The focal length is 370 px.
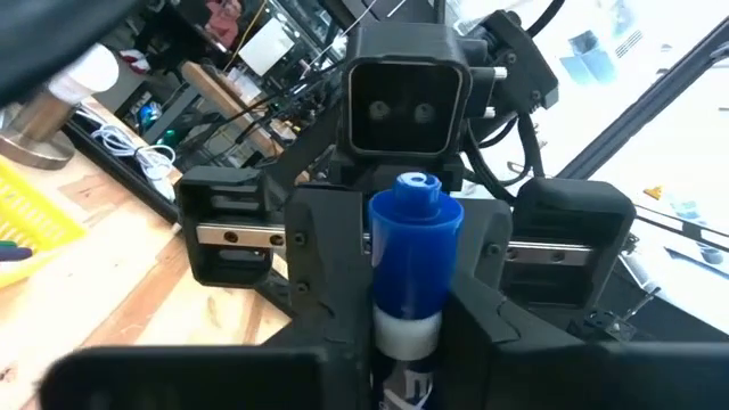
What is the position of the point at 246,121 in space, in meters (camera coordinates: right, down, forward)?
(-0.594, -0.430, 1.818)

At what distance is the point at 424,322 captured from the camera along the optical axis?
0.263 ft

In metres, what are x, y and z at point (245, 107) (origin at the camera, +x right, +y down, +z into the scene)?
(-0.624, -0.518, 1.890)

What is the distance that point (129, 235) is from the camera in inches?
18.48

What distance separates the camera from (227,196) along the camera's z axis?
0.17 m

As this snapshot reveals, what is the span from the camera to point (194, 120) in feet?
7.90

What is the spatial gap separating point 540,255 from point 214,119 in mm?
2748

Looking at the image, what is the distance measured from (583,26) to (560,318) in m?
3.29

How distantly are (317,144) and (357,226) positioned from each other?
0.41m

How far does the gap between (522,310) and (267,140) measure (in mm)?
1829

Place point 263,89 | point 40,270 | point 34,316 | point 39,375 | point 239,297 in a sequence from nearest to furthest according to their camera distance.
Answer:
point 39,375, point 34,316, point 40,270, point 239,297, point 263,89

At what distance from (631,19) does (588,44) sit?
0.932 ft

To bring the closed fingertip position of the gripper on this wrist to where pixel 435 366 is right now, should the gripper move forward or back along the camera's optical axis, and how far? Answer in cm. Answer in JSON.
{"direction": "back", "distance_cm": 2.3}

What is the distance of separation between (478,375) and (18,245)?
0.42 meters

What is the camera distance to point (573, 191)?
0.15 meters

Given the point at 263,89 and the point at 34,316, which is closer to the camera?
the point at 34,316

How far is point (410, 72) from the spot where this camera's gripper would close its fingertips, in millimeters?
81

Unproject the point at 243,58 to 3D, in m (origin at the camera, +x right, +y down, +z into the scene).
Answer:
(-0.640, -0.776, 1.900)

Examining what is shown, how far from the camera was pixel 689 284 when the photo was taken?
11.081ft

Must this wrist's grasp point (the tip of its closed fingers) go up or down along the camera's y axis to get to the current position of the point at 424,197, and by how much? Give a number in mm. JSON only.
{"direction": "up", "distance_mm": 21}

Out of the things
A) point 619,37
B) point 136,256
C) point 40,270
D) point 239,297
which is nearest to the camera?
point 40,270

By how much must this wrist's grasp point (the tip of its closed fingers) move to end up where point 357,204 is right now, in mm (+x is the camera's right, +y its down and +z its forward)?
(-14, -21, 36)

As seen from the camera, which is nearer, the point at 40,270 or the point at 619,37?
the point at 40,270

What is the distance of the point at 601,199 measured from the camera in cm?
15.1

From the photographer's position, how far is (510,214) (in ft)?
0.50

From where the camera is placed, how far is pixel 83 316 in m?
0.34

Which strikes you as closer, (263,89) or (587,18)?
(263,89)
